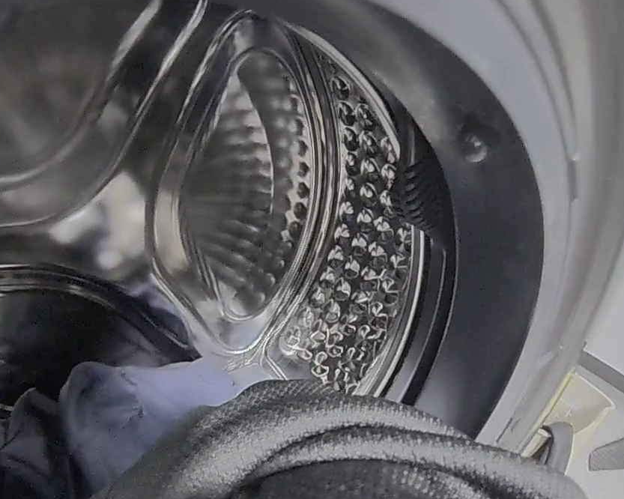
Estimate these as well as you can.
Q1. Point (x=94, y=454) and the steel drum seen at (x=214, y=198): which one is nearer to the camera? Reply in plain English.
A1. Comparing how far point (x=94, y=454) and the steel drum seen at (x=214, y=198) are from the camera, the nearer is point (x=94, y=454).

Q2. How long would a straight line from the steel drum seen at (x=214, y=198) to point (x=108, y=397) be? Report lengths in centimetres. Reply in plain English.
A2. The actual distance between the steel drum seen at (x=214, y=198) and point (x=108, y=397) is close to 21.3 cm.

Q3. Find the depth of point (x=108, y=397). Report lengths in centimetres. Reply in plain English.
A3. Seen from the camera, point (x=108, y=397) lies at a depth of 28.1 cm.

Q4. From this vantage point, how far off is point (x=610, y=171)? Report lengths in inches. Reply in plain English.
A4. The range from the camera to point (x=610, y=171) is 6.2 in.

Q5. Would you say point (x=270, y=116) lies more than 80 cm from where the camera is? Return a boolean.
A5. false

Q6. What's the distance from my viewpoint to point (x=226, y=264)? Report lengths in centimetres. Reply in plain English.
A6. In this image, the depth of point (x=226, y=264) is roughly 41.9 cm.

